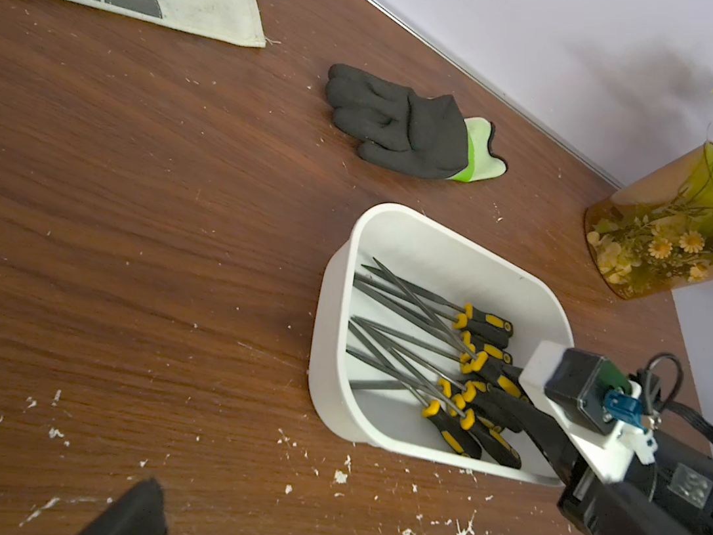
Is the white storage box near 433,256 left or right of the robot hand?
Right.
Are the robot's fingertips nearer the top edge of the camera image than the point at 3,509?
Yes.
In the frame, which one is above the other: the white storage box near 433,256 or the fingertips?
The white storage box near 433,256.
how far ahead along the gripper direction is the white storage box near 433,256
10.7 inches.
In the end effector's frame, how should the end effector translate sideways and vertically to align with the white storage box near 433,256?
2.0 inches right, then 3.9 inches down.
